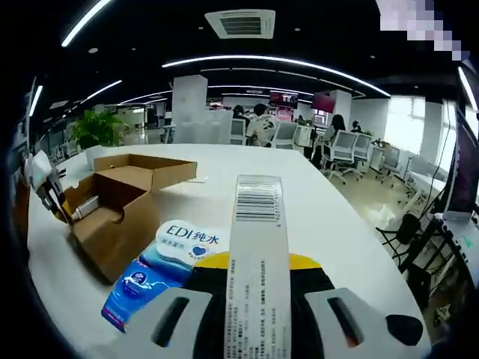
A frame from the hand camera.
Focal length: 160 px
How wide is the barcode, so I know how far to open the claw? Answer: Looks like 0.9 inches.
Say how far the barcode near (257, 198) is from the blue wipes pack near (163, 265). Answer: My estimate is 5.8 inches.
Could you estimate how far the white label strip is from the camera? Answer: 2.2 inches or so.
